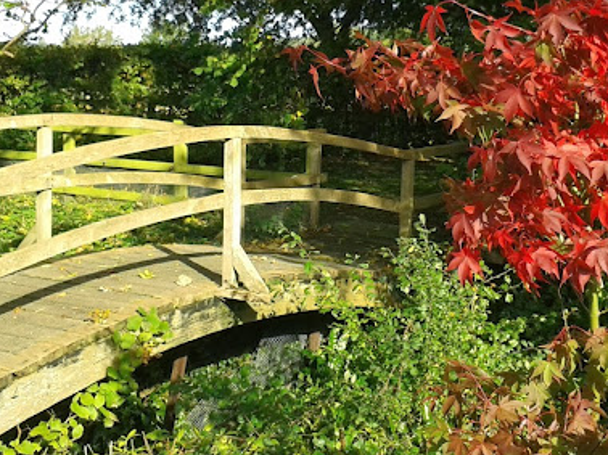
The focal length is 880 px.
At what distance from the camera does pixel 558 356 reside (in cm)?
311

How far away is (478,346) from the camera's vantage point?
625 cm

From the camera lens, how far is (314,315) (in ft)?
23.6

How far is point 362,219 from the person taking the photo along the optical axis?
10401mm

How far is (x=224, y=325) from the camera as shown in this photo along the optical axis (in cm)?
609

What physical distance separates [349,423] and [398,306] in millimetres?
1456

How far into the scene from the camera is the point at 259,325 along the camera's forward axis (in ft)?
23.0

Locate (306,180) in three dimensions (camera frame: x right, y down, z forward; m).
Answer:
(0.02, -0.44, 8.27)

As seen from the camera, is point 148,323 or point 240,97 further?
point 240,97

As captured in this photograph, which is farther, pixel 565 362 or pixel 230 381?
pixel 230 381

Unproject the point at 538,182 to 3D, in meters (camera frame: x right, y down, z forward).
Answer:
(0.78, -0.15, 2.93)

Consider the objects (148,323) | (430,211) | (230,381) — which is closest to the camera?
(148,323)

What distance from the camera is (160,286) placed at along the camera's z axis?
238 inches

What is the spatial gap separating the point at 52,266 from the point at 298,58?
11.5ft

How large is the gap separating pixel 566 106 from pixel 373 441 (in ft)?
10.3

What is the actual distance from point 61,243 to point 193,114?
8.87 meters

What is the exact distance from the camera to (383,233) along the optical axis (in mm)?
9391

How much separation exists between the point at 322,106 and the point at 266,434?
27.5 feet

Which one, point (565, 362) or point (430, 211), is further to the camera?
point (430, 211)

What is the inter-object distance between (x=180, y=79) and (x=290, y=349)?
7.37m

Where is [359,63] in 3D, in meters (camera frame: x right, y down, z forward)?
(0.22, -0.64, 3.41)

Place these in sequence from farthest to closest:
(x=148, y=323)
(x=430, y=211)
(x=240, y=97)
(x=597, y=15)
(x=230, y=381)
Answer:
(x=240, y=97), (x=430, y=211), (x=230, y=381), (x=148, y=323), (x=597, y=15)

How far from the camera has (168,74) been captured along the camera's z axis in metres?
13.7
